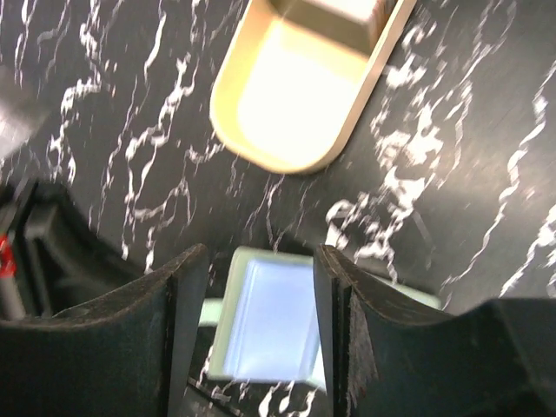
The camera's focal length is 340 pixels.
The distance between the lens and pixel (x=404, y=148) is 25 centimetres.
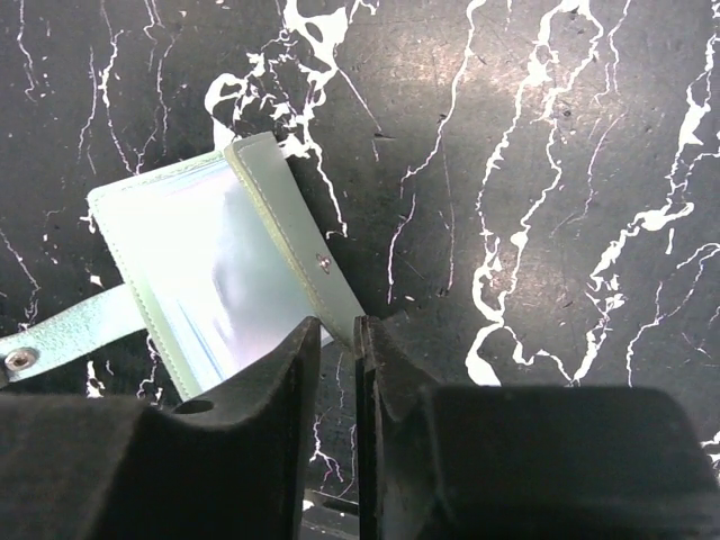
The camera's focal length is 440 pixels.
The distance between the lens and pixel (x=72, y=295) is 24 centimetres.
